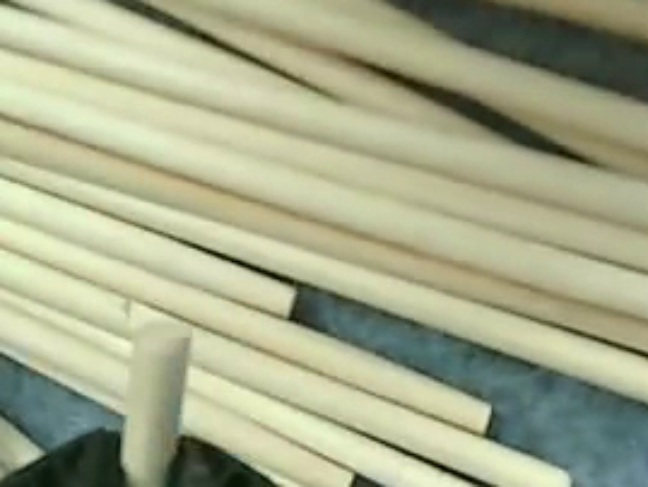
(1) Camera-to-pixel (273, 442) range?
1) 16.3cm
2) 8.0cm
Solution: 1) 16.3cm
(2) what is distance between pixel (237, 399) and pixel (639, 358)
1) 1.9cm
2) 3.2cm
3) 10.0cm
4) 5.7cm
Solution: 4) 5.7cm
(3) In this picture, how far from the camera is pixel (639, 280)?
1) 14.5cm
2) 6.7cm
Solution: 1) 14.5cm
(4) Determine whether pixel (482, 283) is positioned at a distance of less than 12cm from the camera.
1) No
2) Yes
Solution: 1) No
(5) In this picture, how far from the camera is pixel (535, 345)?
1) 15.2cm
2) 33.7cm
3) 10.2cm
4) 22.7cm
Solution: 1) 15.2cm
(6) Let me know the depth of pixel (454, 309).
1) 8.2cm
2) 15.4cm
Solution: 2) 15.4cm
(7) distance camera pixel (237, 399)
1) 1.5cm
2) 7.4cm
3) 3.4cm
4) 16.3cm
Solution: 4) 16.3cm
